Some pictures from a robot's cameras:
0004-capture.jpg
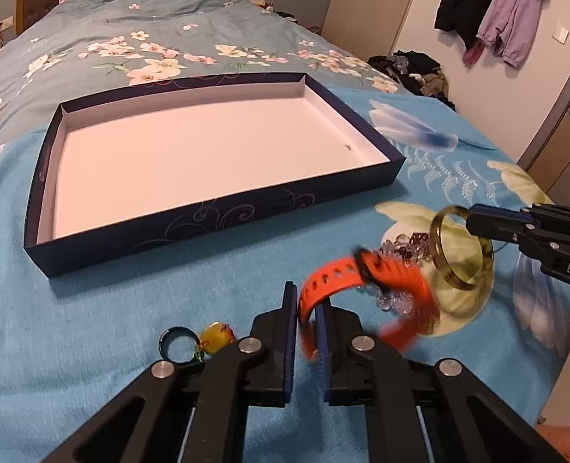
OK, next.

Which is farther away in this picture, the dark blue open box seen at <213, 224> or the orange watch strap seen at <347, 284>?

dark blue open box

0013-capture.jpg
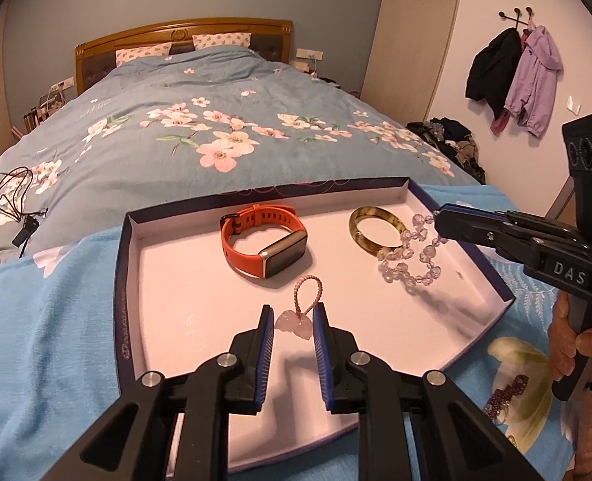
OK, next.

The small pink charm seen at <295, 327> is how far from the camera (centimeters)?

15.1

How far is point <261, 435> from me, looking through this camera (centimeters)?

10.7

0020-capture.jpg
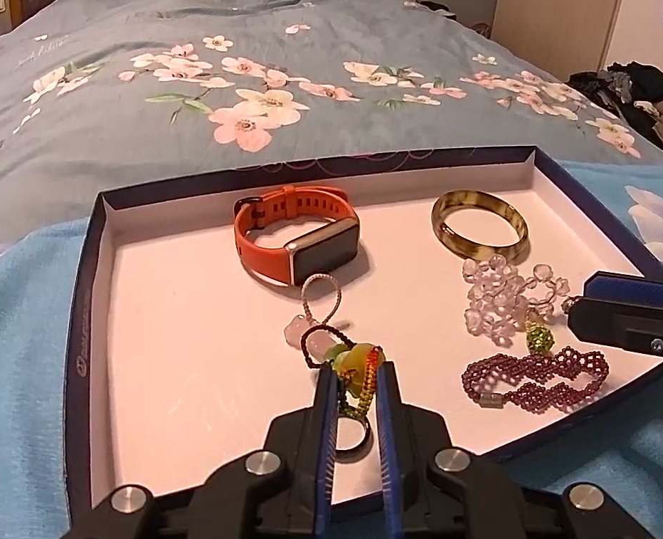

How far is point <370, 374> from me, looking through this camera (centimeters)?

12.7

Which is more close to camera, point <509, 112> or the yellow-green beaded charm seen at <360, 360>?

yellow-green beaded charm seen at <360, 360>

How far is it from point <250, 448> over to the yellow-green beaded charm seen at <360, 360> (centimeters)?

6.3

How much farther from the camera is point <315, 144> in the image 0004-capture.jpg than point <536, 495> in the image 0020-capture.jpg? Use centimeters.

20.1

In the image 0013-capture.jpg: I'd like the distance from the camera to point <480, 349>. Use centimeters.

15.9

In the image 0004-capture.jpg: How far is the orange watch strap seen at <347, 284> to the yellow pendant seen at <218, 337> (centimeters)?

7.2

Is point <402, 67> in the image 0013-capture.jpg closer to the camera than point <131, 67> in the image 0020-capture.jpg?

No

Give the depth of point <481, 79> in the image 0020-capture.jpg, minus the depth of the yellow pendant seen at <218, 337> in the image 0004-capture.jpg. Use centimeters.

66.3

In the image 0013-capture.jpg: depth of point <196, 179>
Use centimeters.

35.7

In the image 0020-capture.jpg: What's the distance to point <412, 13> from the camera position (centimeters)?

116.2

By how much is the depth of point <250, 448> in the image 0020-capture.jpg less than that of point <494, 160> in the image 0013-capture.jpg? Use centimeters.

103.4

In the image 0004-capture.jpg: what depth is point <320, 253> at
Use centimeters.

19.1

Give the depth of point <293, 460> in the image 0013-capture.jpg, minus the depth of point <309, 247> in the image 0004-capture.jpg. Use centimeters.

-9.4

